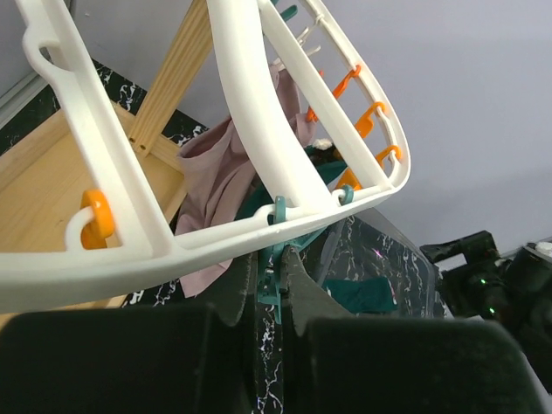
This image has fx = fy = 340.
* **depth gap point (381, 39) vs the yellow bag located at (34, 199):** No yellow bag in view.
* **pixel of the teal peg:** (273, 251)
